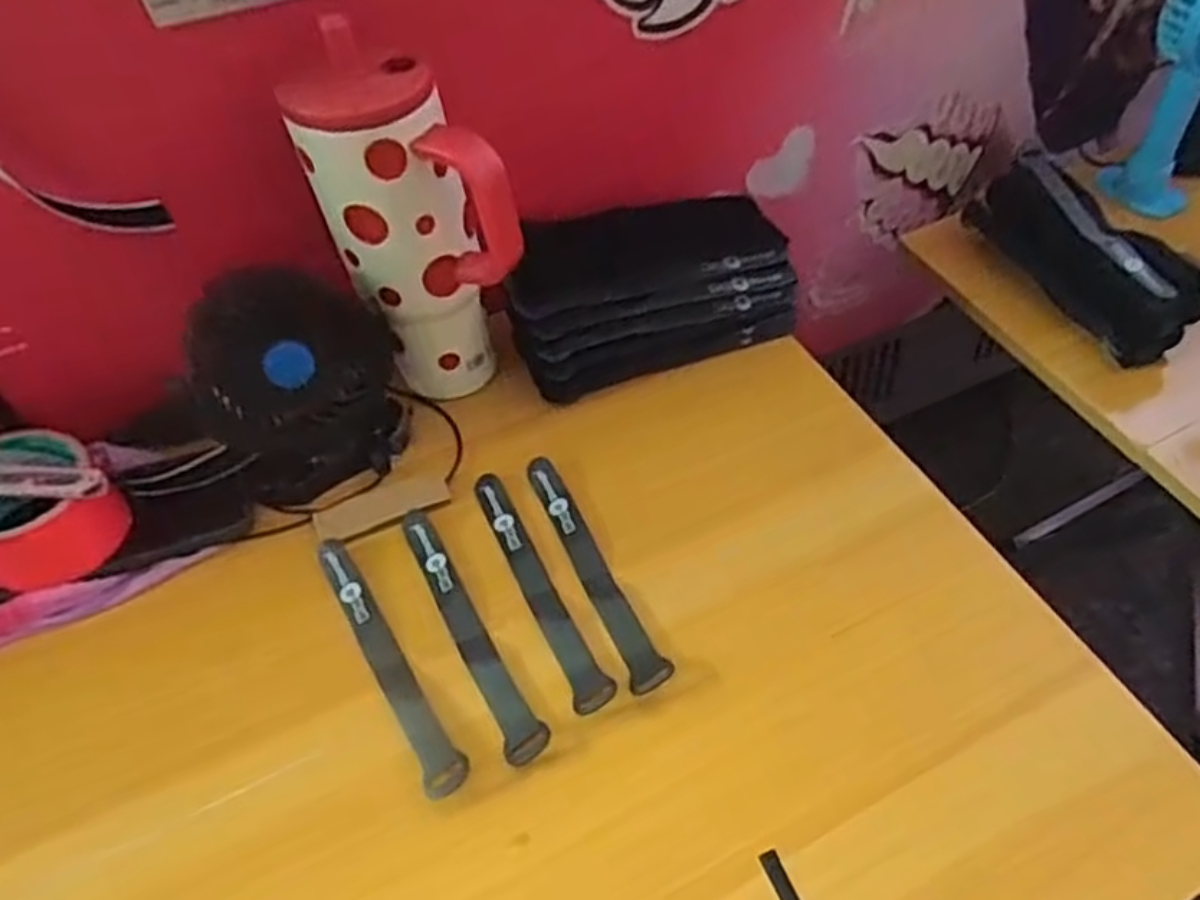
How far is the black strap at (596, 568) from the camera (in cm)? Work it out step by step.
Opposite edges: (541, 457), (655, 689)
Real size ≈ 16.1 cm
Apparent size = √((655 - 541)² + (689 - 457)²) = 258 px
Focal length ≈ 880 px
Depth = focal length · real size / apparent size = 880 · 16.1 / 258 = 54.9 cm
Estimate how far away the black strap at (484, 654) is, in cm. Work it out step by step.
Opposite edges: (419, 513), (533, 761)
Real size ≈ 16.3 cm
Apparent size = √((533 - 419)² + (761 - 513)²) = 273 px
Depth = focal length · real size / apparent size = 880 · 16.3 / 273 = 52.5 cm
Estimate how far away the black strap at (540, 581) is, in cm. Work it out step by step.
Opposite edges: (491, 474), (600, 709)
Real size ≈ 16.0 cm
Apparent size = √((600 - 491)² + (709 - 474)²) = 259 px
Depth = focal length · real size / apparent size = 880 · 16.0 / 259 = 54.4 cm
